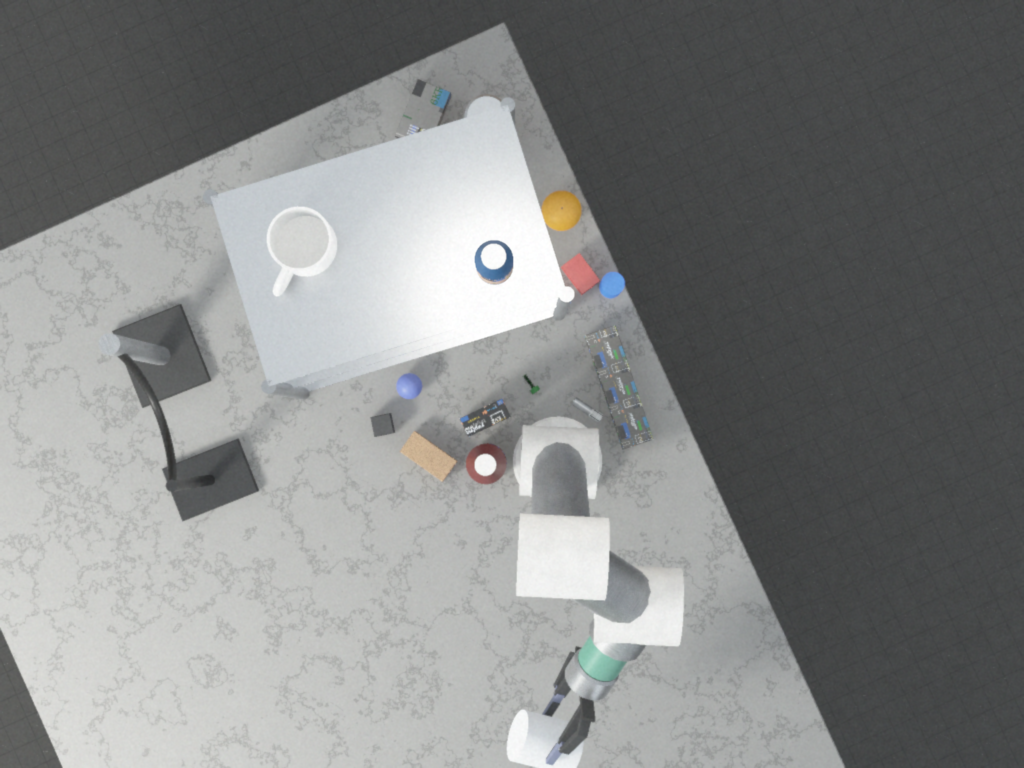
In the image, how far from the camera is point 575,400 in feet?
9.70

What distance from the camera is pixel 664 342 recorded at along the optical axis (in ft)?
12.12

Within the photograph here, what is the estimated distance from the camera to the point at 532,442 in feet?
9.25

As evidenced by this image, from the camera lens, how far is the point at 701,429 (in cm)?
368.9

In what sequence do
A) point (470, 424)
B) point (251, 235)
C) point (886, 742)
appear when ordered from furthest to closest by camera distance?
1. point (886, 742)
2. point (470, 424)
3. point (251, 235)

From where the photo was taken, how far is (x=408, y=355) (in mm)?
2963

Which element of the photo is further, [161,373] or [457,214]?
[161,373]

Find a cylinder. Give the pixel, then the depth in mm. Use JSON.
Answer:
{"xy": [611, 285], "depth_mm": 2906}

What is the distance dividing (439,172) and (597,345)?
49.3 centimetres

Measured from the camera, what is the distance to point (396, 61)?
3.71 m

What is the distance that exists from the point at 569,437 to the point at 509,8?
3.924ft

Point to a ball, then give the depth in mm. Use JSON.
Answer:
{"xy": [409, 386], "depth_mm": 2931}

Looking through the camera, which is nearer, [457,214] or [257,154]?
[457,214]

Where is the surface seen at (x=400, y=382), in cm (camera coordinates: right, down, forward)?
(-17.0, -0.2, 293.7)

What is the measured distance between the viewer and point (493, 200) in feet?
8.38

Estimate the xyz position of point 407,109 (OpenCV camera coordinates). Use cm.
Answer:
(-16.0, -42.0, 294.4)

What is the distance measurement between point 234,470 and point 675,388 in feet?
3.45

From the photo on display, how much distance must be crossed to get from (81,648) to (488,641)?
0.63m

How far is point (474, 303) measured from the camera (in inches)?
100.38
